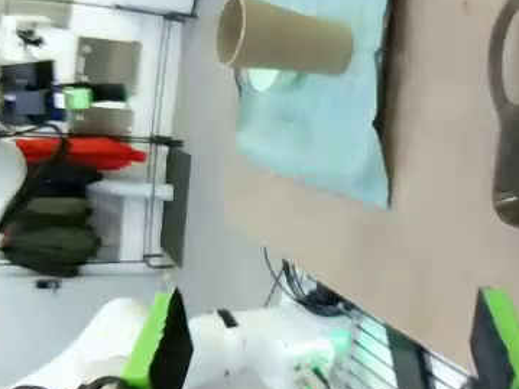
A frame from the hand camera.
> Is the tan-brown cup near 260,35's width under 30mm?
No.
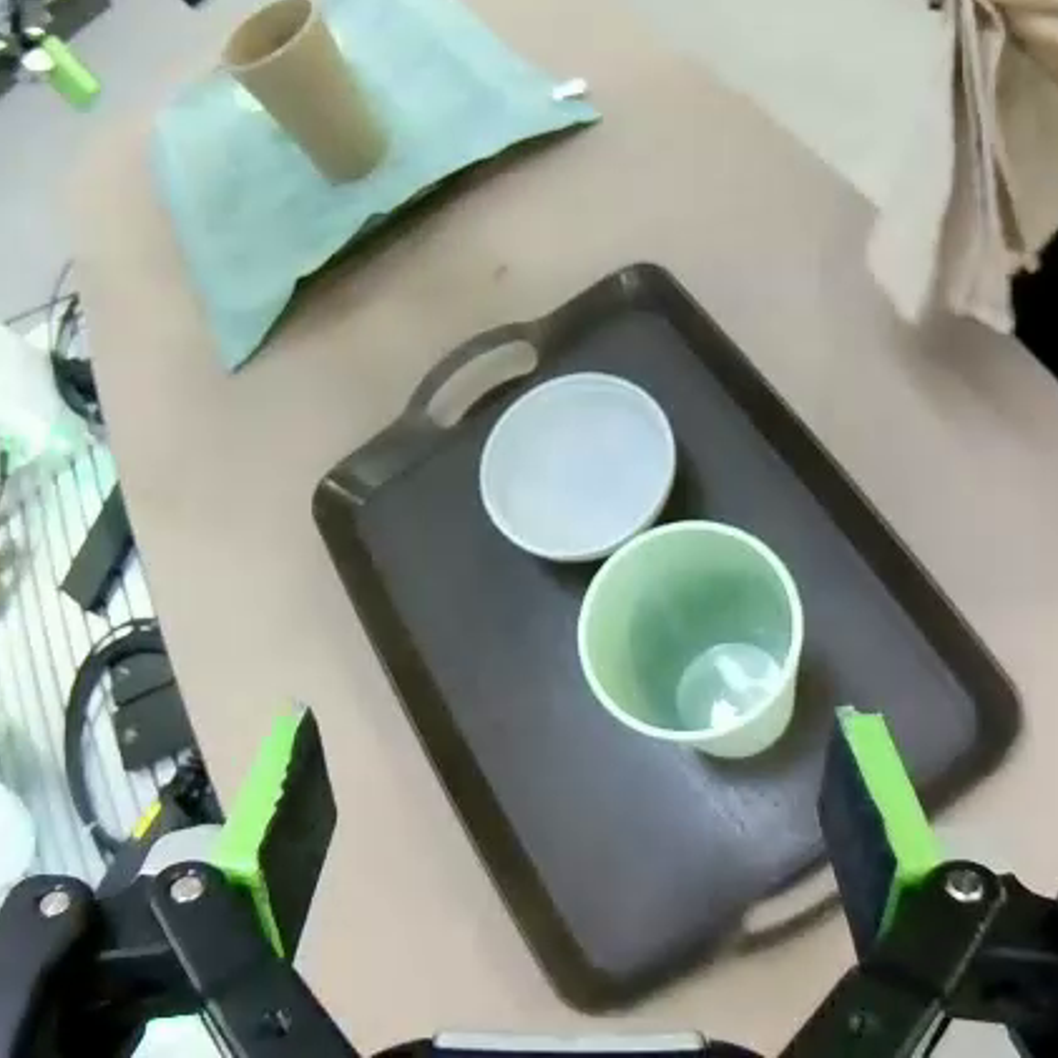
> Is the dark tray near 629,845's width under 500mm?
Yes.
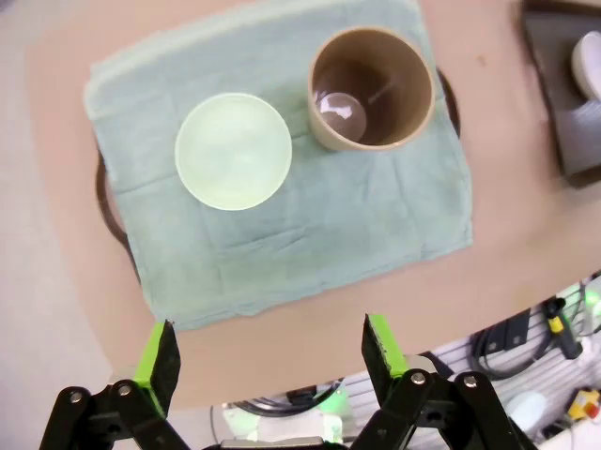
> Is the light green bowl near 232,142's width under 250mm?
Yes.
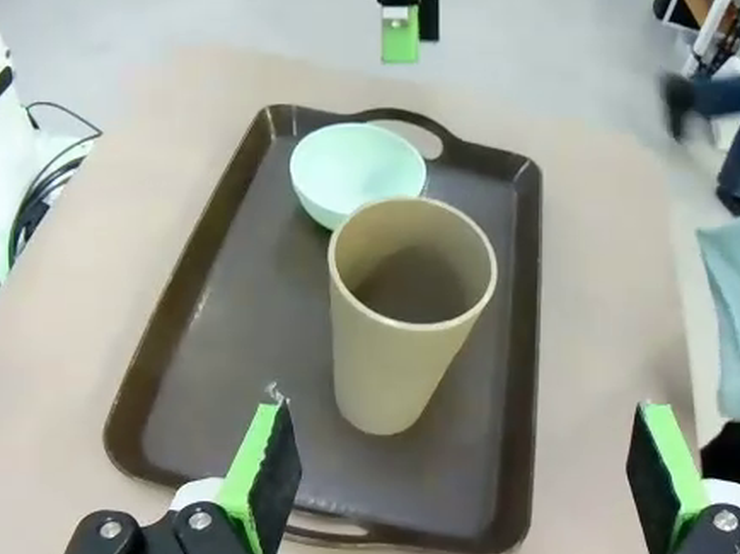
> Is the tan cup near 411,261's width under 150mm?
Yes.
